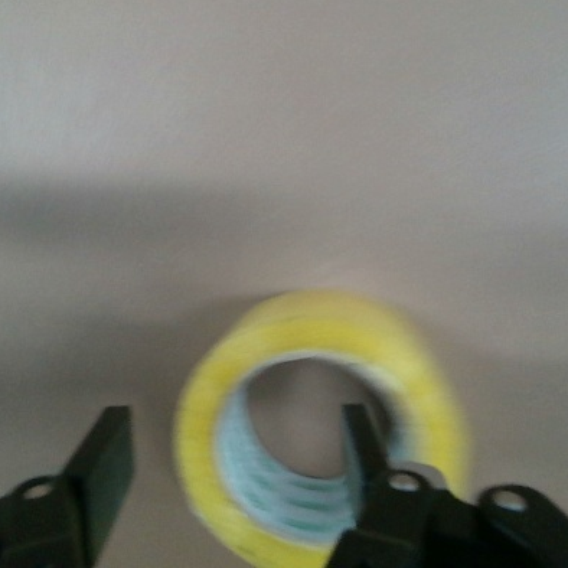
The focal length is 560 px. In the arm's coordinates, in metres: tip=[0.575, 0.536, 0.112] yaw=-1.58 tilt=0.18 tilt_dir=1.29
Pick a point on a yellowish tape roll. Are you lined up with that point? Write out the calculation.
Yellowish tape roll: at (278, 516)
Where the gripper would land: (269, 368)
Error right in the image: about 0.001 m
Error up in the image: about -0.067 m
Image right, in the arm's axes = (cos(yaw), sin(yaw)) = (cos(-1.58), sin(-1.58)) = (-0.009, -1.000)
Image up, in the arm's axes = (-sin(yaw), cos(yaw)) = (1.000, -0.009)
Move = error right * image right + error up * image up = 0.001 * (-0.009, -1.000) + (-0.067) * (1.000, -0.009) = (-0.067, 0.000) m
Target = tip + move = (0.575, 0.536) + (-0.067, 0.000) = (0.508, 0.536) m
Length of the move = sqrt((-0.067)^2 + 0.000^2) = 0.067 m
Lined up (within 0.02 m)? 0.067 >= 0.02, so no
